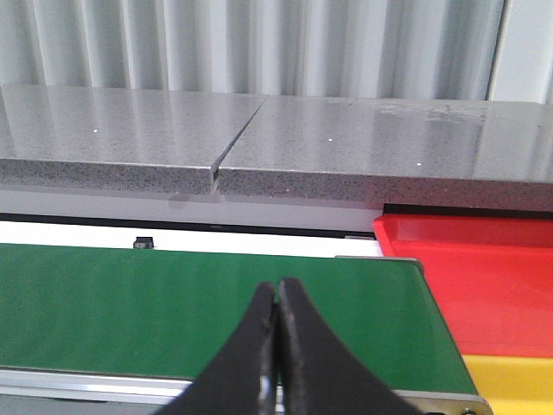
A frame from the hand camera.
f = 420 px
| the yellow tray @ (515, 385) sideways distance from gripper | 7.1 inches to the right |
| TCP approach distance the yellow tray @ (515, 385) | 6.2 inches |
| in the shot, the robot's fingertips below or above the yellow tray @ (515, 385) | above |
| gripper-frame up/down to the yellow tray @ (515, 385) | 7.0 inches down |
